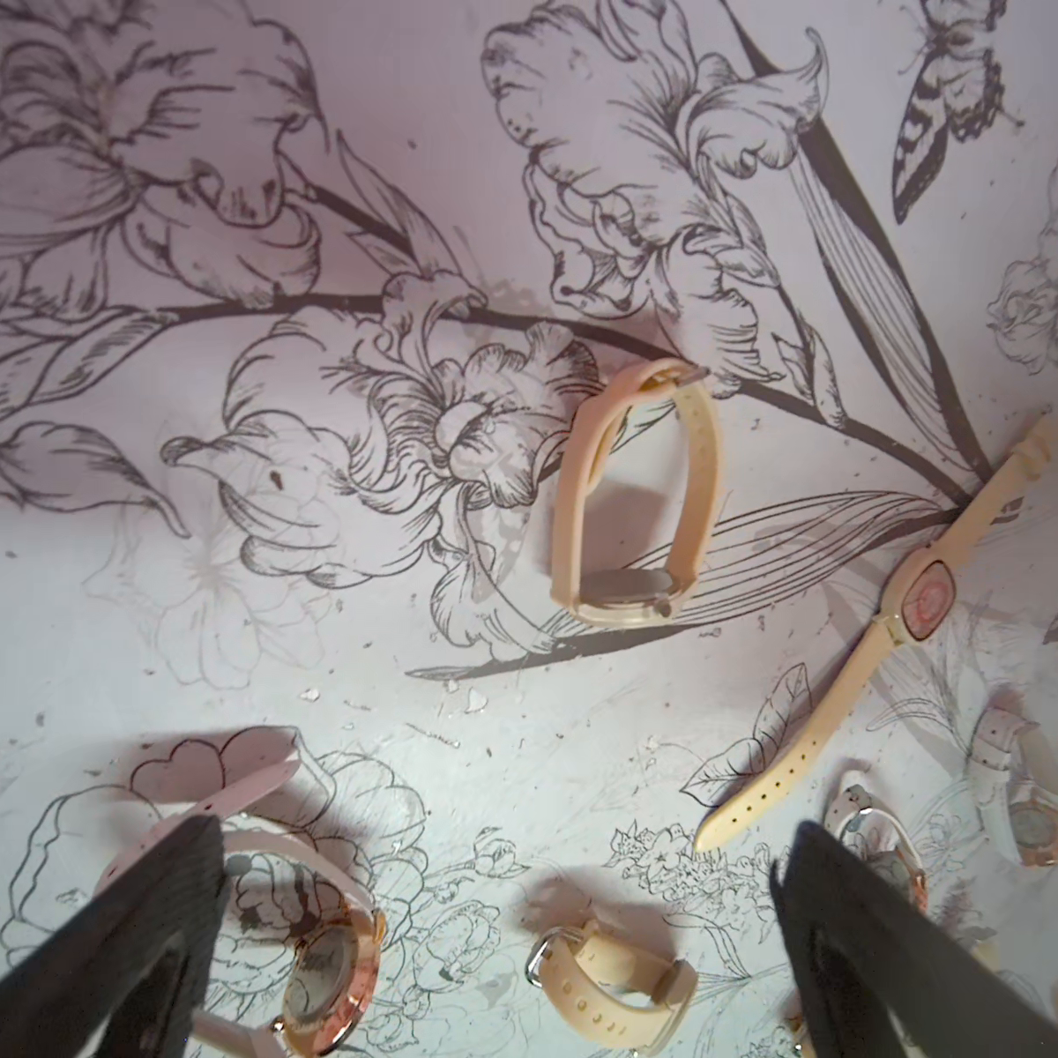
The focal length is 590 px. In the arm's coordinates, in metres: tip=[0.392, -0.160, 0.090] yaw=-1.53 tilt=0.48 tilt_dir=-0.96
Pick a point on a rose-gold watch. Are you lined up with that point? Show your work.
Rose-gold watch: at (330, 989)
Going straight down, the gripper lands at: (393, 655)
Error right in the image ≈ -0.025 m
Error up in the image ≈ -0.074 m
Image right, in the arm's axes = (cos(yaw), sin(yaw)) = (cos(-1.53), sin(-1.53)) = (0.041, -0.999)
Image up, in the arm's axes = (-sin(yaw), cos(yaw)) = (0.999, 0.041)
Move = error right * image right + error up * image up = -0.025 * (0.041, -0.999) + (-0.074) * (0.999, 0.041) = (-0.075, 0.022) m
New position = tip + move = (0.392, -0.160) + (-0.075, 0.022) = (0.317, -0.138) m
Length of the move = sqrt((-0.075)^2 + 0.022^2) = 0.078 m
Lined up (within 0.02 m)? 0.078 >= 0.02, so no
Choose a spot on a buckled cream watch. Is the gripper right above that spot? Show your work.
Buckled cream watch: at (633, 495)
Going straight down, the gripper lands at: (393, 655)
Error right in the image ≈ 0.076 m
Error up in the image ≈ 0.037 m
Image right, in the arm's axes = (cos(yaw), sin(yaw)) = (cos(-1.53), sin(-1.53)) = (0.041, -0.999)
Image up, in the arm's axes = (-sin(yaw), cos(yaw)) = (0.999, 0.041)
Move = error right * image right + error up * image up = 0.076 * (0.041, -0.999) + 0.037 * (0.999, 0.041) = (0.040, -0.074) m
New position = tip + move = (0.392, -0.160) + (0.040, -0.074) = (0.432, -0.234) m
Length of the move = sqrt(0.040^2 + (-0.074)^2) = 0.084 m
Lined up (within 0.02 m)? 0.084 >= 0.02, so no
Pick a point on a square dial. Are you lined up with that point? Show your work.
Square dial: at (926, 594)
Going straight down, the gripper lands at: (393, 655)
Error right in the image ≈ 0.211 m
Error up in the image ≈ -0.010 m (measured parallel to the ground, though from here the point appears above the landing spot)
Image right, in the arm's axes = (cos(yaw), sin(yaw)) = (cos(-1.53), sin(-1.53)) = (0.041, -0.999)
Image up, in the arm's axes = (-sin(yaw), cos(yaw)) = (0.999, 0.041)
Move = error right * image right + error up * image up = 0.211 * (0.041, -0.999) + (-0.010) * (0.999, 0.041) = (-0.001, -0.211) m
New position = tip + move = (0.392, -0.160) + (-0.001, -0.211) = (0.391, -0.371) m
Length of the move = sqrt((-0.001)^2 + (-0.211)^2) = 0.211 m
Lined up (within 0.02 m)? 0.211 >= 0.02, so no
